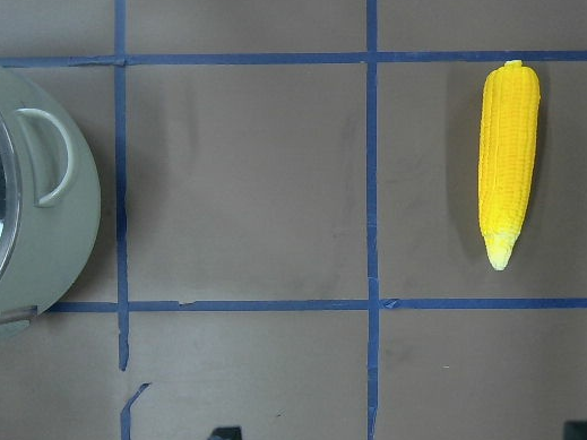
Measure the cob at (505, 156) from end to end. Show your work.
Real span ≈ 18.7 cm
Endpoints: (497, 269), (513, 61)
Span in the image = √((513 - 497)² + (269 - 61)²) = 209 px
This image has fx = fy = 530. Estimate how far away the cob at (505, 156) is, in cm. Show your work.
Depth = focal length · real span / span in the image = 530 · 18.7 / 209 = 47.4 cm
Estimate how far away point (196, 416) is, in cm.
52.0
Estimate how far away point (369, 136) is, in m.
0.506
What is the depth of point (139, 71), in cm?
50.3
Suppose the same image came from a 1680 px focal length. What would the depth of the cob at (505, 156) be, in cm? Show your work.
Depth = focal length · real span / span in the image = 1680 · 18.7 / 209 = 150.3 cm
